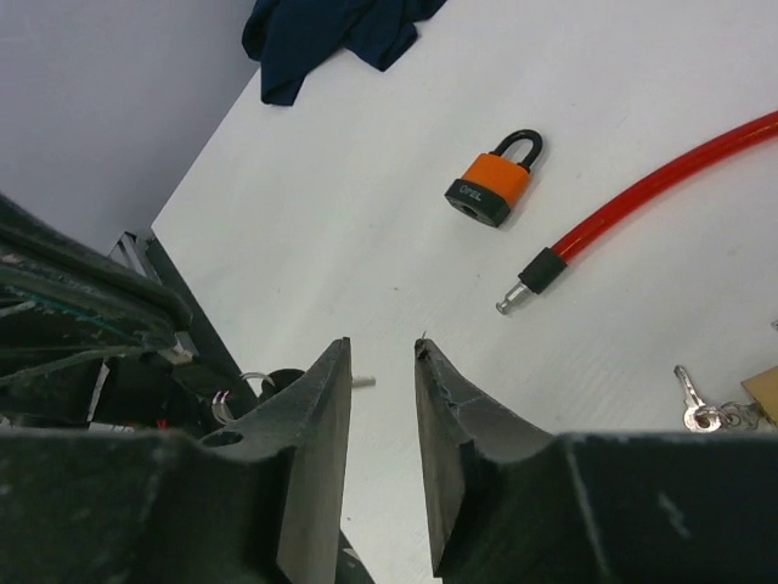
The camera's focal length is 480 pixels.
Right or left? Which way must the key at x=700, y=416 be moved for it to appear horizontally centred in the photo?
Left
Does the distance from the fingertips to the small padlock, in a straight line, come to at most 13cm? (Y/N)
N
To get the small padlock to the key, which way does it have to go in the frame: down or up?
Down
